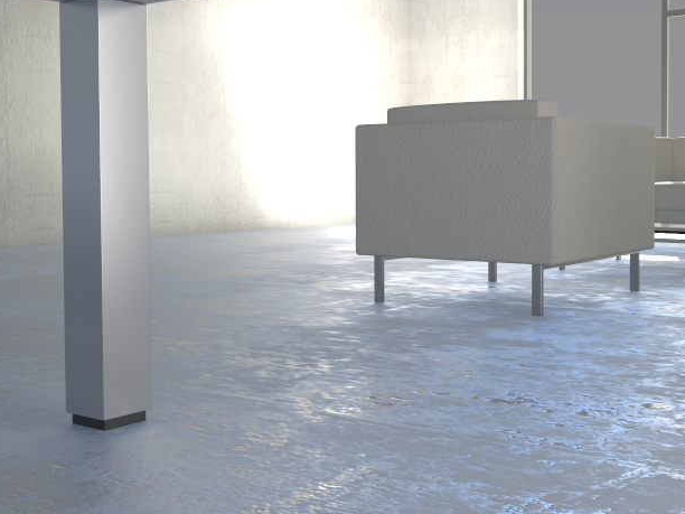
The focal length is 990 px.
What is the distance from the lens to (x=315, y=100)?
838 cm

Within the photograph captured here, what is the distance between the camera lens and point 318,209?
8.48m

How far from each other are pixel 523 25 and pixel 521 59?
316mm

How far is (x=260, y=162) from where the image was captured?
311 inches

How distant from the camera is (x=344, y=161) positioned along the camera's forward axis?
28.6 ft

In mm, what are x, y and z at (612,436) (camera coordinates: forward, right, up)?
(1598, 437, -289)

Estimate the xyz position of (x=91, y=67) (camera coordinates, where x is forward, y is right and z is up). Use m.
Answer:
(1.64, -0.41, 0.31)

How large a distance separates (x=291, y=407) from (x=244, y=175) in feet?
19.8

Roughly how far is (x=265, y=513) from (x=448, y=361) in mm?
1053

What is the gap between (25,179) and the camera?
6263 mm

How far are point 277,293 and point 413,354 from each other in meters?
1.31

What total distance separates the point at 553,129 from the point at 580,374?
1.01 m

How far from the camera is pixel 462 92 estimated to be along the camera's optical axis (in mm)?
9041

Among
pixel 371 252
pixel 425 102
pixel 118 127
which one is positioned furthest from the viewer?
pixel 425 102

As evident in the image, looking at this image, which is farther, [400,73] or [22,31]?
[400,73]

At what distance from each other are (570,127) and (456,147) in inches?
14.2

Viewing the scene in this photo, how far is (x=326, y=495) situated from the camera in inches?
52.4

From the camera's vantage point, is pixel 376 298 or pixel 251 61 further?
pixel 251 61

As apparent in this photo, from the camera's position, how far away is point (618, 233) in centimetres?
325

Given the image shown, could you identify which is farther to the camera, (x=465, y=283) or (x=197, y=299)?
(x=465, y=283)

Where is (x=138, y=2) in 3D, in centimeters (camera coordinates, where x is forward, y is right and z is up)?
(169, -35, 43)

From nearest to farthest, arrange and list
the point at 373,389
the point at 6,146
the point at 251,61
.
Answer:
the point at 373,389 → the point at 6,146 → the point at 251,61

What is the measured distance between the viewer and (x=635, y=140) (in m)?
3.34
